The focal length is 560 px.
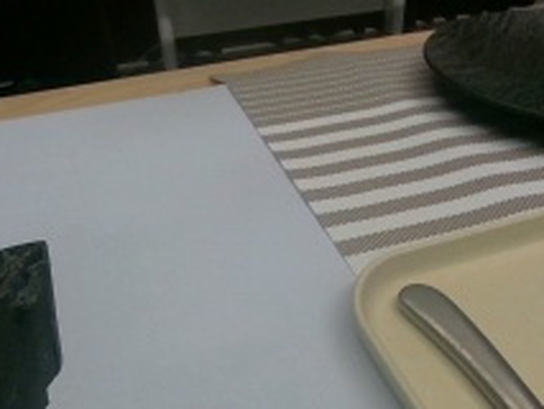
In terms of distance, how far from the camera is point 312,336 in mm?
210

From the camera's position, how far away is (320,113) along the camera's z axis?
370 millimetres

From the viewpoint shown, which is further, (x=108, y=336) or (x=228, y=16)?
(x=228, y=16)

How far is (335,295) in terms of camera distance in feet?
0.747

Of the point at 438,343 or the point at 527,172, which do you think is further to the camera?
the point at 527,172

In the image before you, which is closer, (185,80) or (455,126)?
(455,126)

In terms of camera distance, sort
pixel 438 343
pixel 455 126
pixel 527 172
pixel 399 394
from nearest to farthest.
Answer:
pixel 399 394
pixel 438 343
pixel 527 172
pixel 455 126

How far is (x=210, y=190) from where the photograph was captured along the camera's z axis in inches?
11.66

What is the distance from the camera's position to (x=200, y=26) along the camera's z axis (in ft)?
5.602

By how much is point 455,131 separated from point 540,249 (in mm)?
119

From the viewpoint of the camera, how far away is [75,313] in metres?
0.224

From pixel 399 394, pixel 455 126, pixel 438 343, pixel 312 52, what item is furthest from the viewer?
pixel 312 52

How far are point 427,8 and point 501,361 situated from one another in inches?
96.57

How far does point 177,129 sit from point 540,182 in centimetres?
21.5

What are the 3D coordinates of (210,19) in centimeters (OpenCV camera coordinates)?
(-18.3, -55.1, 170.6)

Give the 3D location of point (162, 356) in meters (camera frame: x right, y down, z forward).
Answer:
(-0.041, 0.057, 0.204)

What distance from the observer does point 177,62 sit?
5.627 feet

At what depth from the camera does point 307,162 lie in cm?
31.8

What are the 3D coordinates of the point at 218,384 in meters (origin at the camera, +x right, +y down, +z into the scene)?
(-0.019, 0.064, 0.192)

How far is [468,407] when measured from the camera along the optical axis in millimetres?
175

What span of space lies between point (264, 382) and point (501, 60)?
319 mm

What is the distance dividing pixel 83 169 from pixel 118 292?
112 millimetres

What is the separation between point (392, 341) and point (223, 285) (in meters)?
0.075
